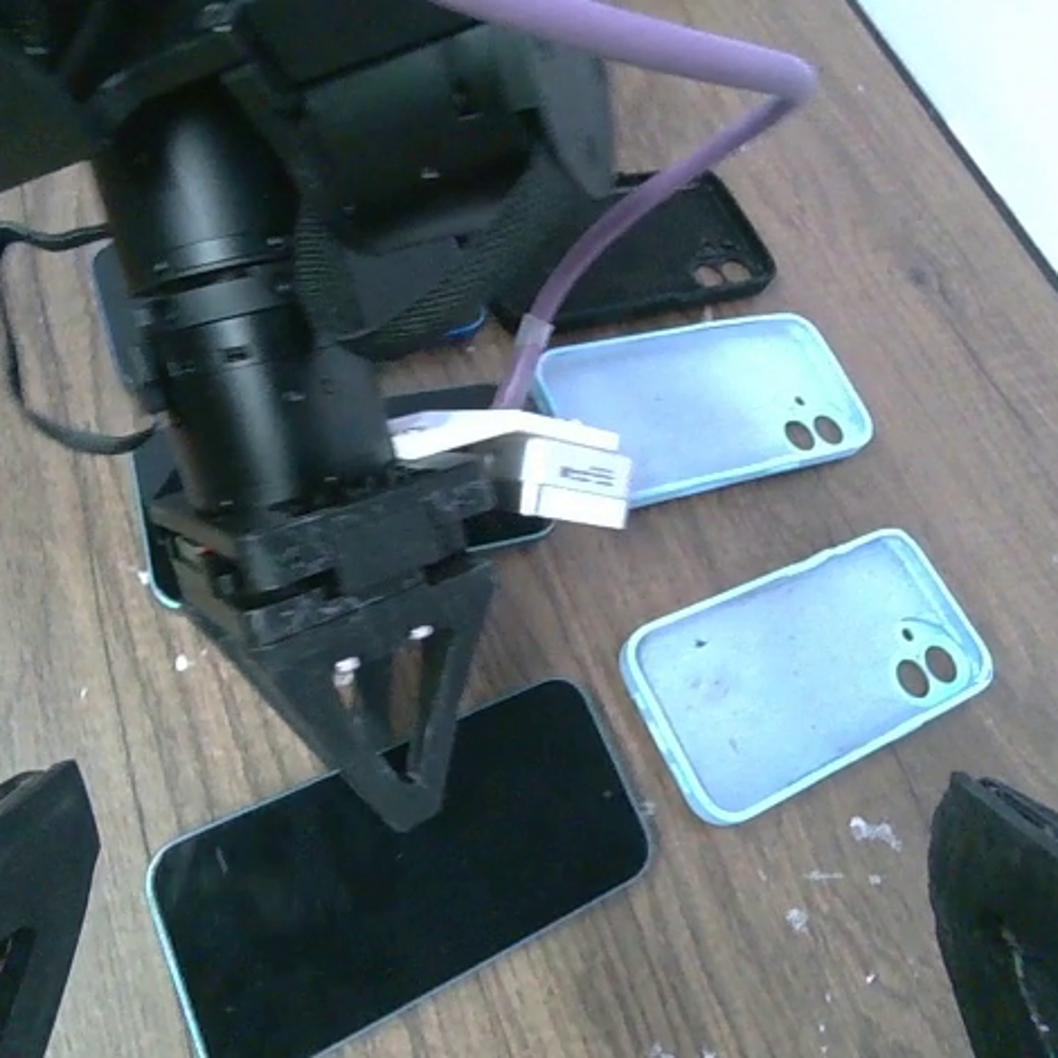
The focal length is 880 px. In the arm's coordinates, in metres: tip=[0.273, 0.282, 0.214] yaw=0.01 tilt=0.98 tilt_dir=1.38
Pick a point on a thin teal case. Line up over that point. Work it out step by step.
Thin teal case: at (467, 890)
Where the gripper would land: (338, 942)
Gap right in the picture ~ 0.038 m
Gap up in the picture ~ 0.016 m
Picture right, in the arm's axes = (cos(yaw), sin(yaw)) = (cos(0.01), sin(0.01)) = (1.000, 0.010)
Picture up, in the arm's axes = (-sin(yaw), cos(yaw)) = (-0.010, 1.000)
Move = gap right * picture right + gap up * picture up = 0.038 * (1.000, 0.010) + 0.016 * (-0.010, 1.000) = (0.038, 0.016) m
Target = tip + move = (0.273, 0.282) + (0.038, 0.016) = (0.311, 0.298) m
Length of the move = sqrt(0.038**2 + 0.016**2) = 0.041 m
Lined up already (within 0.02 m)? 0.041 >= 0.02, so no
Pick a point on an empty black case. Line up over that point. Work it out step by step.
Empty black case: at (669, 246)
Where the gripper would land: (338, 942)
Gap right in the picture ~ 0.129 m
Gap up in the picture ~ 0.309 m
Picture right, in the arm's axes = (cos(yaw), sin(yaw)) = (cos(0.01), sin(0.01)) = (1.000, 0.010)
Picture up, in the arm's axes = (-sin(yaw), cos(yaw)) = (-0.010, 1.000)
Move = gap right * picture right + gap up * picture up = 0.129 * (1.000, 0.010) + 0.309 * (-0.010, 1.000) = (0.126, 0.310) m
Target = tip + move = (0.273, 0.282) + (0.126, 0.310) = (0.399, 0.592) m
Length of the move = sqrt(0.126**2 + 0.310**2) = 0.335 m
Lined up already (within 0.02 m)? 0.335 >= 0.02, so no
